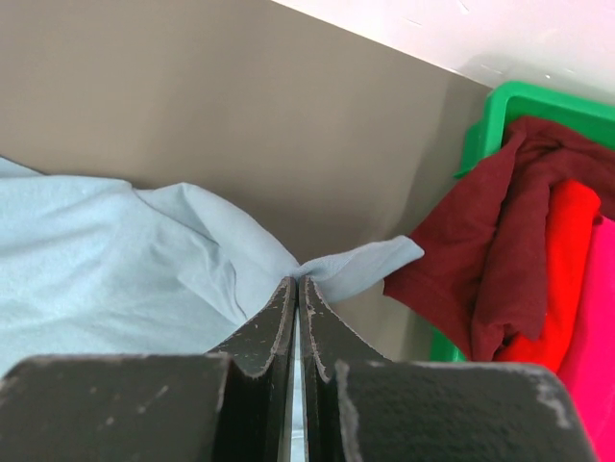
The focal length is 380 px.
The depth at point (x=365, y=158) is 0.311 m.
Going straight from point (x=493, y=281) to the bin at (x=495, y=107) covers 0.126 m.
The nearer to the camera, of point (x=493, y=281) and the bin at (x=495, y=107), is point (x=493, y=281).
Measured in 3D, the distance from point (x=506, y=236) to point (x=486, y=146) is 0.066 m.
As the crow flies, point (x=224, y=181) to point (x=365, y=158) is 0.116 m.
Point (x=224, y=181) sits 0.294 m from the camera.
The depth at point (x=506, y=236) is 0.240 m.
The z-distance from the camera to point (x=359, y=147) is 0.310 m.
